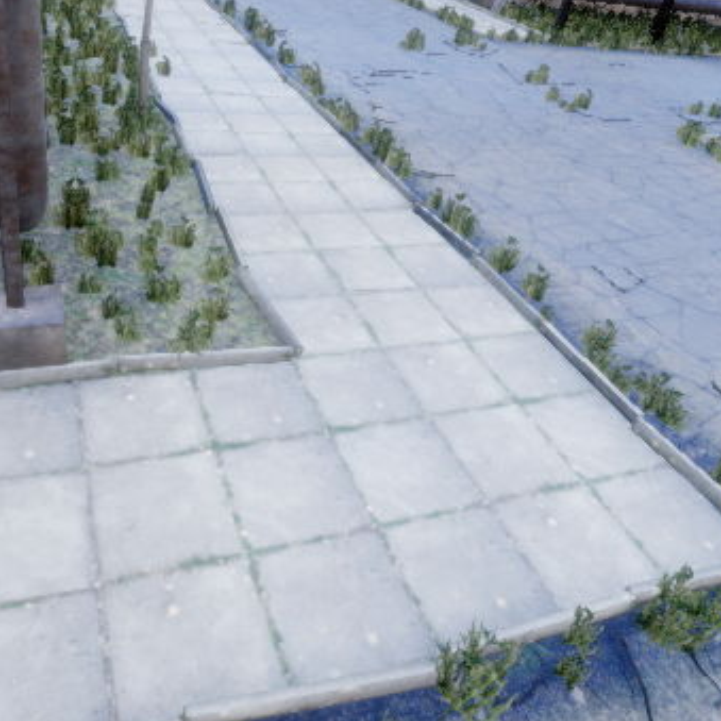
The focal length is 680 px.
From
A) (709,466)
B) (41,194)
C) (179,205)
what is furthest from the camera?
(179,205)

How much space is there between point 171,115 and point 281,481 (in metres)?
7.81

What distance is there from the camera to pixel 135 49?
1311 centimetres

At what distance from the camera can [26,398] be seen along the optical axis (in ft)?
18.2

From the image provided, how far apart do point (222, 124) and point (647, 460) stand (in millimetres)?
8516

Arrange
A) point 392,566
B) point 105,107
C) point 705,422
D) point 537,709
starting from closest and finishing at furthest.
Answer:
1. point 537,709
2. point 392,566
3. point 705,422
4. point 105,107

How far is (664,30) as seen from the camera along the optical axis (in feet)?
90.8

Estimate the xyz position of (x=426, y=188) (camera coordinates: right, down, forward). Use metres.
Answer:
(1.03, -2.80, 10.72)

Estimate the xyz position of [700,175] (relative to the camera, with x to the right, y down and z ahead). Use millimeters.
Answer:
(6724, -3771, 13812)

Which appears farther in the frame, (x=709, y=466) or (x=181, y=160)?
(x=181, y=160)

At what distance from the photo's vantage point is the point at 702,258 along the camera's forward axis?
10.5 metres

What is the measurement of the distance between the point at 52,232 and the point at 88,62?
23.4ft

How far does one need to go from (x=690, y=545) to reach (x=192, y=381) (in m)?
4.31

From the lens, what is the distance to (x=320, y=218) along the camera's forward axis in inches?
362

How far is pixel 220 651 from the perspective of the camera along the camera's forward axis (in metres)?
4.37

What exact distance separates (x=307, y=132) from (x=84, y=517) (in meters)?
8.73

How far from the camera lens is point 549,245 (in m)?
9.87

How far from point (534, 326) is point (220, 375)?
12.3ft

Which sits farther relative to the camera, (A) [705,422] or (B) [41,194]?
(A) [705,422]

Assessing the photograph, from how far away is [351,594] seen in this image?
4.87 m

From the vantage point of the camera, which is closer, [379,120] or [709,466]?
[709,466]

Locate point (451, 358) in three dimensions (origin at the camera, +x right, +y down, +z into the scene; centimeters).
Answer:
(92, -7, 724)

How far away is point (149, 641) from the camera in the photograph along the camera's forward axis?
4.31 meters
